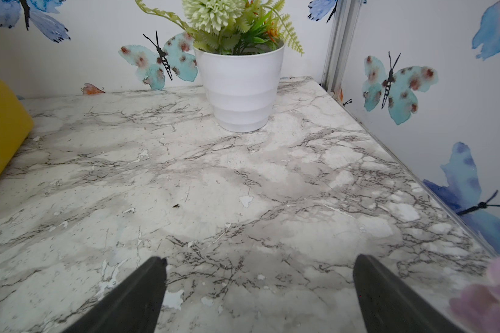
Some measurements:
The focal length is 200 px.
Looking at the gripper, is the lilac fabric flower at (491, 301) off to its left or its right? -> Right.
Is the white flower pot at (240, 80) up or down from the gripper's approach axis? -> Up.
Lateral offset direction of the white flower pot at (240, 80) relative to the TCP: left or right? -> Left.
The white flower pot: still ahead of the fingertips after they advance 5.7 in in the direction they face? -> Yep.
